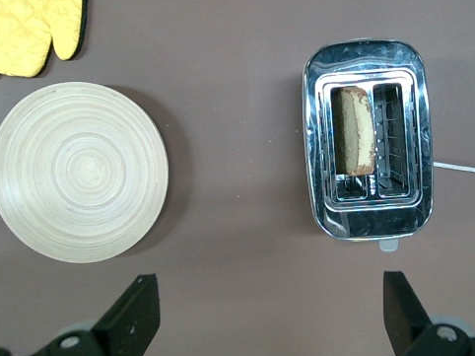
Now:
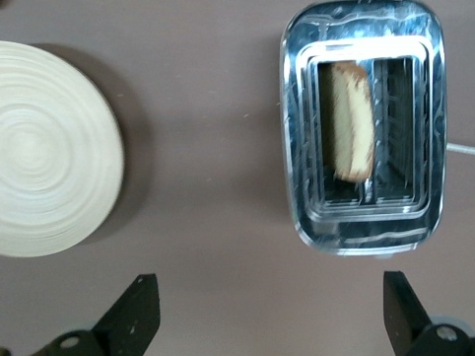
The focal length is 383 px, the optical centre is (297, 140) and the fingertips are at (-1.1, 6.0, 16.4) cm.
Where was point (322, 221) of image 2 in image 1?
[337, 210]
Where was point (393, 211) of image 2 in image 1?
[393, 202]
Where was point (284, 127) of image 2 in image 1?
[305, 137]
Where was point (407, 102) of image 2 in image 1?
[400, 119]
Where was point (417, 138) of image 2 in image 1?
[409, 144]
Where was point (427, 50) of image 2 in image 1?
[412, 78]
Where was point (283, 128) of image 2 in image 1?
[304, 138]
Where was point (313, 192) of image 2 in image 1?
[329, 189]
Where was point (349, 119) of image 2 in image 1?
[355, 126]
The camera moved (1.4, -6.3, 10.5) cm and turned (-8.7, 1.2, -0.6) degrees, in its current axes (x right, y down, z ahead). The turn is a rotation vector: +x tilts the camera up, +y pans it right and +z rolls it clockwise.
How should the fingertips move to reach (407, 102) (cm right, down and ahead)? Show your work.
Same point in image 1: (400, 119)
Lens distortion: small
With the camera's turn undone = (400, 119) rotated by (8.7, -1.2, 0.6) degrees = (394, 61)
Parallax in y = 61 − 102 = -41 px
Pixels from centre = 61 − 140 = -79 px
Depth = (focal length × move down − pixels from centre × move ahead) / parallax = (383 × (-6.3) − (-79) × 10.5) / (-41) = (-2412.9 − (-829.5)) / (-41) = -1583.4 / (-41) = 38.6 cm
Right of the camera ≈ 11.2 cm
Down from the camera ≈ -3.9 cm
From the fingertips = (right, down, depth) − fingertips = (11.2, -3.9, 38.6) − (-1.1, 6.0, 16.4) = (12.3, -9.9, 22.2) cm
Would closing now pinch that exact spot? no
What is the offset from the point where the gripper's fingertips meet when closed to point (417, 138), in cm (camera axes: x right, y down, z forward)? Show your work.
Same point in image 1: (409, 144)
Lens distortion: small
With the camera's turn undone = (409, 144) rotated by (8.7, -1.2, 0.6) degrees = (402, 87)
Parallax in y = 87 − 138 = -51 px
Pixels from centre = 87 − 140 = -53 px
Depth = (focal length × move down − pixels from centre × move ahead) / parallax = (383 × (-6.3) − (-53) × 10.5) / (-51) = (-2412.9 − (-556.5)) / (-51) = -1856.4 / (-51) = 36.4 cm
Right of the camera = (x − centre x) × depth / focal length = (417 − 297) × 36.4 / 383 = 11.4 cm
Down from the camera = (y − centre y) × depth / focal length = (138 − 140) × 36.4 / 383 = -0.2 cm
From the fingertips = (right, down, depth) − fingertips = (11.4, -0.2, 36.4) − (-1.1, 6.0, 16.4) = (12.5, -6.2, 20.0) cm
Would closing now pinch that exact spot? no
